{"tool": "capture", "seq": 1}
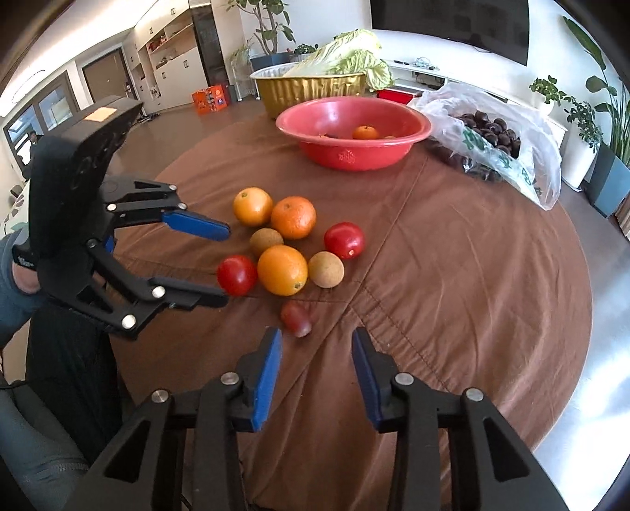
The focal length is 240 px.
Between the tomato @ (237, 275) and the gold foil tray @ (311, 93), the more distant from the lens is the gold foil tray.
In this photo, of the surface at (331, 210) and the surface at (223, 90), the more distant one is the surface at (223, 90).
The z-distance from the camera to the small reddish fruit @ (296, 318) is 15.5 centimeters.
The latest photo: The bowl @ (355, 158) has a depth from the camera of 23.1 centimeters.
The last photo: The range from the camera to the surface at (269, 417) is 12.8 centimeters.
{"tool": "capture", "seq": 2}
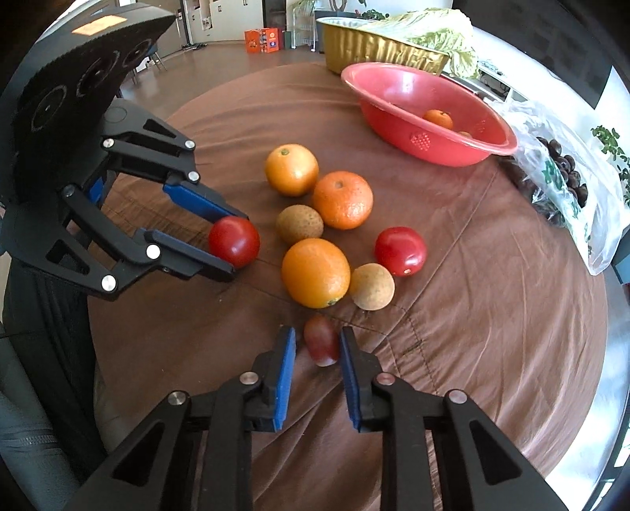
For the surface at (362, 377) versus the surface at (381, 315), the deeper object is the surface at (381, 315).
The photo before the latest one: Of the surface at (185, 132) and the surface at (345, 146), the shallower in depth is the surface at (345, 146).
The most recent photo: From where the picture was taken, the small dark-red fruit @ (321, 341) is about 11.7 centimeters away.
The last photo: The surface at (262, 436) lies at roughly 10.2 centimeters from the camera.
